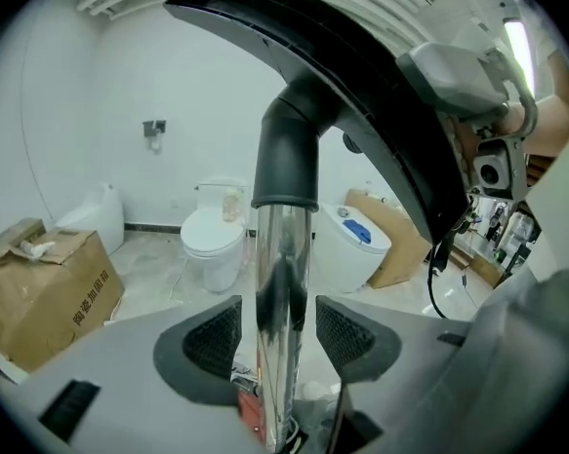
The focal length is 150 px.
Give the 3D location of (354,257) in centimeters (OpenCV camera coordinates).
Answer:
(45.2, 19.9, 89.1)

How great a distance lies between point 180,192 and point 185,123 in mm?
616

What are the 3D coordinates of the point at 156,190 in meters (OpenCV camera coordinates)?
(-1.204, -0.344, 1.102)

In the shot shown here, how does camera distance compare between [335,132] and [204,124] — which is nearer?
[204,124]

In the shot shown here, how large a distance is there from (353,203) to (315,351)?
52.59 inches

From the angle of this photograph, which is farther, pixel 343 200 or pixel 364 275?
pixel 343 200

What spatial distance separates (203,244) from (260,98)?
119.2 cm

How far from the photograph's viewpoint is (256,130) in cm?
108.2

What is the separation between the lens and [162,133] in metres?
0.90

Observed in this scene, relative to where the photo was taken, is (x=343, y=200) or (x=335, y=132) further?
(x=343, y=200)

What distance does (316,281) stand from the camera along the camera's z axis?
3.722 ft

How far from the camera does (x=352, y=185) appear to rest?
1515mm

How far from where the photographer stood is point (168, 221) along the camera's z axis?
1273 mm

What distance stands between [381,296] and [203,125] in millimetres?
2064

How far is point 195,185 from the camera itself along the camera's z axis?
1.18m

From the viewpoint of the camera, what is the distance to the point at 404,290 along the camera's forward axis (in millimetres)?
1138

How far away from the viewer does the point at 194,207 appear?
1.27 m

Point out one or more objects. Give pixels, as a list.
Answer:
- black nozzle [357,76]
- chrome wand [281,260]
- cardboard box [38,288]
